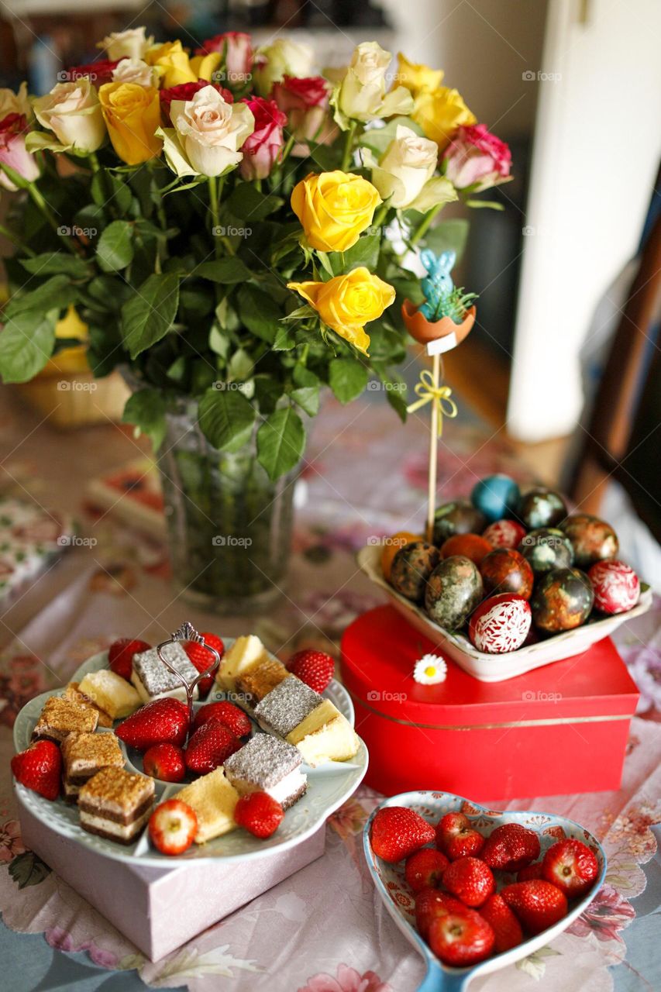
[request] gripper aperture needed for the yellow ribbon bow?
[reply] Approximately 3.8 cm.
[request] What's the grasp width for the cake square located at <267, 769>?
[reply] Approximately 3.8 cm.
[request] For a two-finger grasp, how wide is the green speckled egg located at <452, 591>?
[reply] Approximately 4.2 cm.
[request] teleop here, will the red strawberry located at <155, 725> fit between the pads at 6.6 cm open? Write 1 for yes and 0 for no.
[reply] 1
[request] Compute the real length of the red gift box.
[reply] Approximately 20.8 cm.
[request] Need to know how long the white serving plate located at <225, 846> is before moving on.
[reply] Approximately 21.9 cm.
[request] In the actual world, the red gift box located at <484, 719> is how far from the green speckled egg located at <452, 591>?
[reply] Approximately 9.7 cm.
